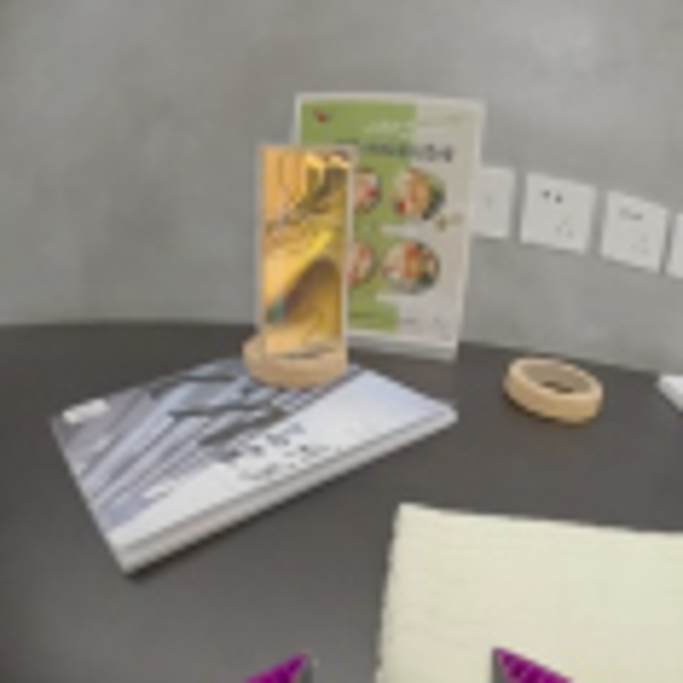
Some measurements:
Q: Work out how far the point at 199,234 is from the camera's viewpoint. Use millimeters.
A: 665 millimeters, roughly.
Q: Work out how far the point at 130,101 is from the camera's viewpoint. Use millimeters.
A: 620 millimeters, roughly.
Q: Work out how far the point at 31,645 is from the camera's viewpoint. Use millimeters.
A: 196 millimeters, roughly.
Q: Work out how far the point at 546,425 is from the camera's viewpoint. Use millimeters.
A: 447 millimeters, roughly.
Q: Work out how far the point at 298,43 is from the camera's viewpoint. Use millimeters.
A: 566 millimeters, roughly.
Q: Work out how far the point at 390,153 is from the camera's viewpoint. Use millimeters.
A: 544 millimeters, roughly.
